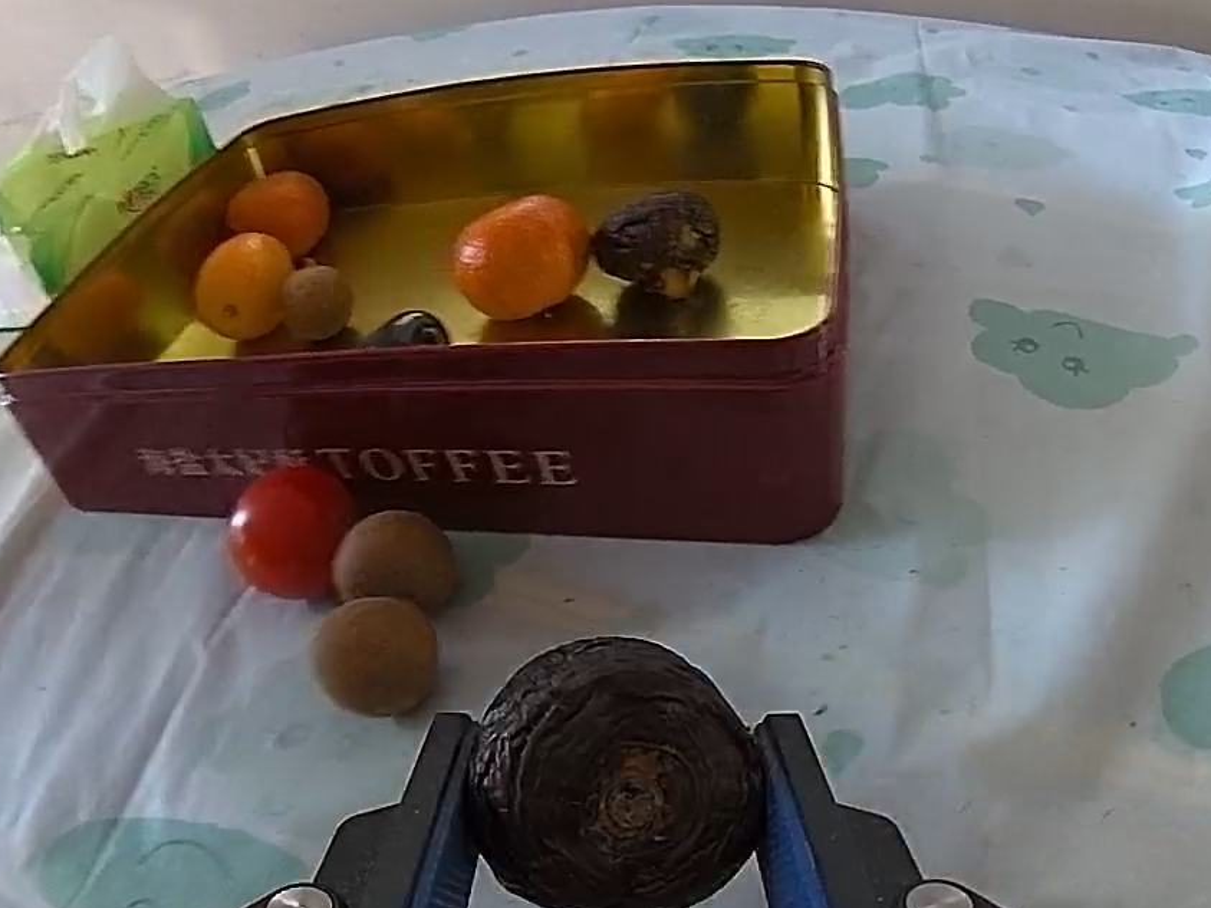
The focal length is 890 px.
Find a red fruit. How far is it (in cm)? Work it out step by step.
Location: (289, 519)
Edges: (265, 590), (311, 466)
Apparent size = sqrt((311 - 265)^2 + (590 - 466)^2) = 132 px
Real size: about 2.9 cm
Depth = focal length * real size / apparent size = 890 * 2.9 / 132 = 19.6 cm
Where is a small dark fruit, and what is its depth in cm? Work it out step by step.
Location: (616, 785)
Edges: (469, 779), (762, 779)
Apparent size = 762 - 469 = 293 px
Real size: about 3.7 cm
Depth = focal length * real size / apparent size = 890 * 3.7 / 293 = 11.2 cm
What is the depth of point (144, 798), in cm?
16.3
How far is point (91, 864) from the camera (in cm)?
15.2
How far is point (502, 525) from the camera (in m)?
0.20
